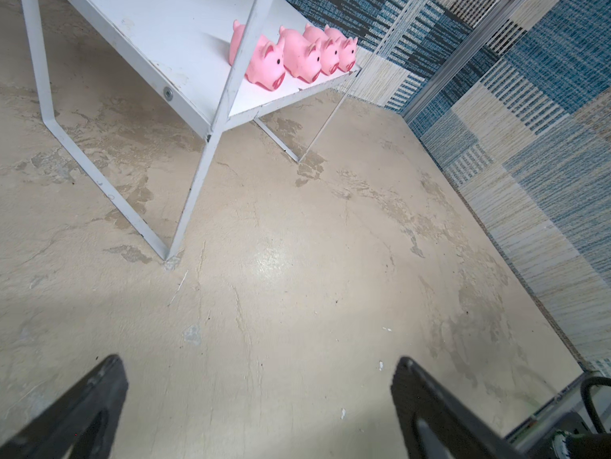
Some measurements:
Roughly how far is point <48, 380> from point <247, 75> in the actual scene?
Approx. 25.4 centimeters.

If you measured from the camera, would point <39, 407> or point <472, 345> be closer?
Point <39, 407>.

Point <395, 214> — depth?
Approx. 55.8 centimeters.

